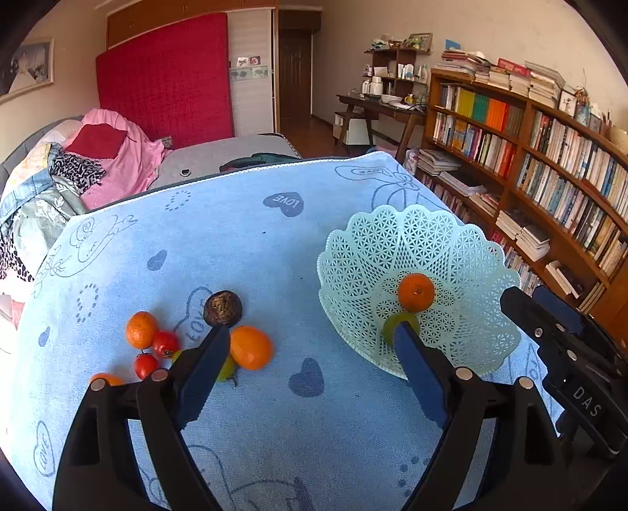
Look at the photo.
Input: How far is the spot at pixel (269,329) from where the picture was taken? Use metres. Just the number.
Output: 0.228
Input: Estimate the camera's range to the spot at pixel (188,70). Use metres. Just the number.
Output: 1.863
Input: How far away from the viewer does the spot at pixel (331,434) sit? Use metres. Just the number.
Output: 0.159
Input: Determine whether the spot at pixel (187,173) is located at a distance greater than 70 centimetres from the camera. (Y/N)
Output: Y
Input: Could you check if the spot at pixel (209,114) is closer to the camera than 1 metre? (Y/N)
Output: N
